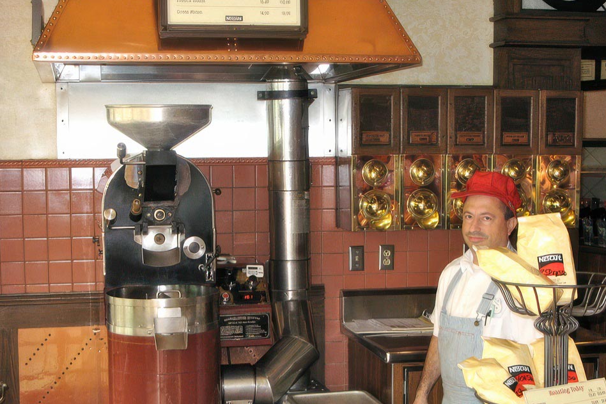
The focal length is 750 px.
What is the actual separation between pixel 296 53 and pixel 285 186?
89 cm

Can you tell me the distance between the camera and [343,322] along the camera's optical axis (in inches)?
161

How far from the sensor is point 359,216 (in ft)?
12.5

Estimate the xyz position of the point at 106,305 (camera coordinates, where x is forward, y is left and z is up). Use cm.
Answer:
(310, 80, -42)

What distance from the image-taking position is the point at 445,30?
4.16 m

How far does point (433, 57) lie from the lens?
13.7ft

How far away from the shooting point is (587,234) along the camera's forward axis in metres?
6.35

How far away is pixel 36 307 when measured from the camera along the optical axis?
3865 mm

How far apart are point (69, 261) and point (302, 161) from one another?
130 cm

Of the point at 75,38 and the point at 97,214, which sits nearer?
the point at 75,38

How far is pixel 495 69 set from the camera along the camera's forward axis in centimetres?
419

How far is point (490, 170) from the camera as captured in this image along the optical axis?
391 centimetres

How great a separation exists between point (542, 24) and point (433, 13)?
59 centimetres

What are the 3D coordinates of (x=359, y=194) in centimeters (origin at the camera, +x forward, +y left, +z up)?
(381, -29, 4)

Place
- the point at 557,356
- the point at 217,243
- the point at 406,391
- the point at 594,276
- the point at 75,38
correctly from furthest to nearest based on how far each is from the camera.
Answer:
1. the point at 217,243
2. the point at 406,391
3. the point at 75,38
4. the point at 594,276
5. the point at 557,356

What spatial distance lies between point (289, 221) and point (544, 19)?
5.90 feet

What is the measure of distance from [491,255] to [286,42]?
174cm

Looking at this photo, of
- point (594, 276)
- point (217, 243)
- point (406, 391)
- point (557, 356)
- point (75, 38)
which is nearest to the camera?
point (557, 356)

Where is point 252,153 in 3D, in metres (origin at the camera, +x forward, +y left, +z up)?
(4.08, 0.27, 0.26)

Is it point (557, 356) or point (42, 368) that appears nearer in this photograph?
point (557, 356)

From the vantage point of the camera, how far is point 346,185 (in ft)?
12.8

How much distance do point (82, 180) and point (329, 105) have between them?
1.35 m

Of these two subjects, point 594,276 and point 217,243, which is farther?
point 217,243
